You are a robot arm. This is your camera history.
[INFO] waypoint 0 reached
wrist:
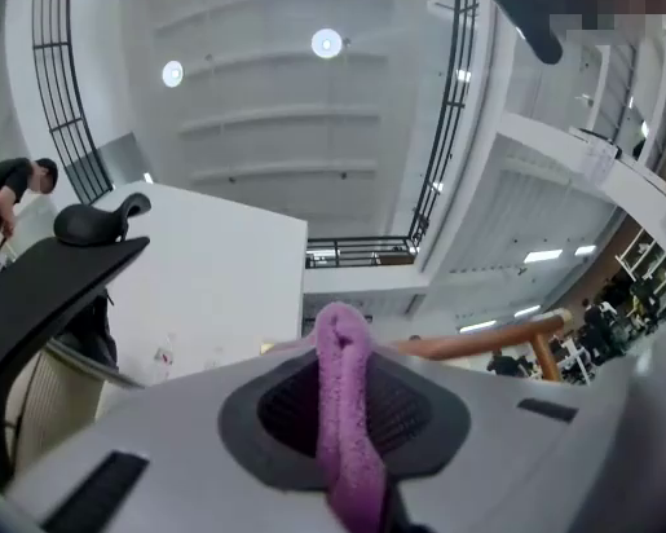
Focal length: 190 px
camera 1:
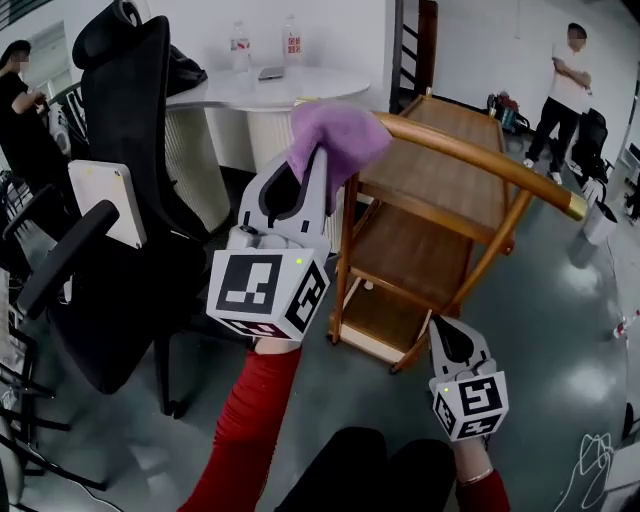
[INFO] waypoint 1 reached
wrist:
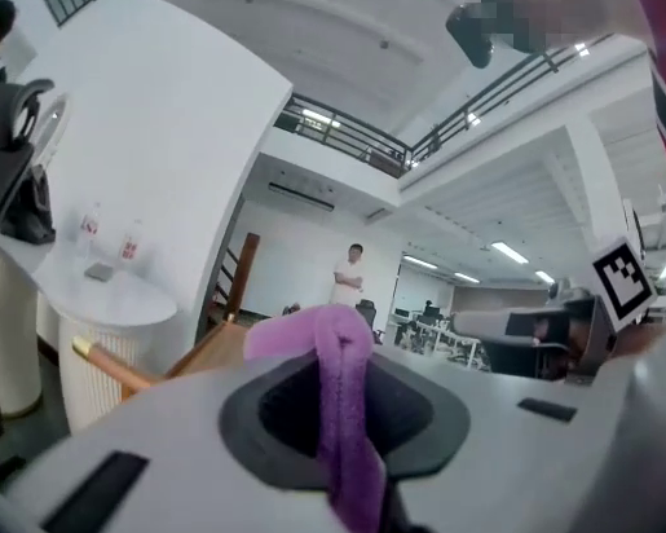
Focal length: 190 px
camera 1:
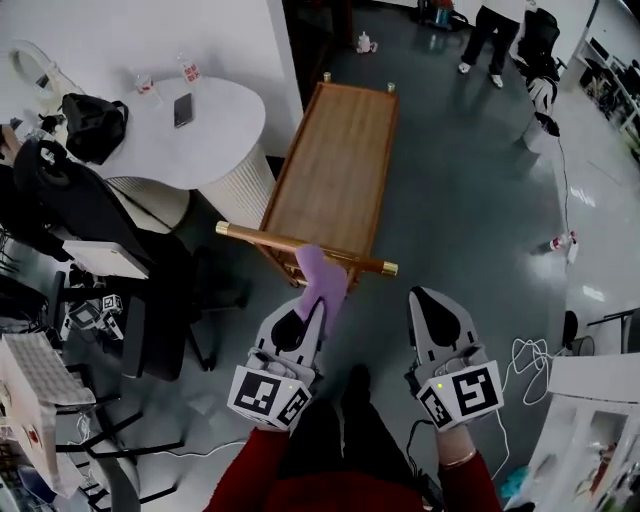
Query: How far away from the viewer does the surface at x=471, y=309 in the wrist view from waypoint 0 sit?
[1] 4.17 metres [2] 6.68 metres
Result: 1
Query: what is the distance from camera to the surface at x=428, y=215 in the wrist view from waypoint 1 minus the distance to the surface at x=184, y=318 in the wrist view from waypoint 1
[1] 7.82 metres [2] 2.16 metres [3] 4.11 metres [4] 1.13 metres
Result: 2
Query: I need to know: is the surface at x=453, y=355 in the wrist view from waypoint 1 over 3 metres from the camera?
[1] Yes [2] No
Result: 1
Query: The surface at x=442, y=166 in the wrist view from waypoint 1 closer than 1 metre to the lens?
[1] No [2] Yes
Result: 1
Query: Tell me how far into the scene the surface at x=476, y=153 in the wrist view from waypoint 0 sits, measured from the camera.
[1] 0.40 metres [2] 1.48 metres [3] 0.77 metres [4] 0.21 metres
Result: 2
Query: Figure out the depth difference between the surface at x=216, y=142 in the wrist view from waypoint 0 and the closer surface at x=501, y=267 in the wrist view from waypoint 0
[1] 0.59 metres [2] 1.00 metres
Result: 2
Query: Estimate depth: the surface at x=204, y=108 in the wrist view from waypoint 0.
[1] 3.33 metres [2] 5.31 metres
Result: 1
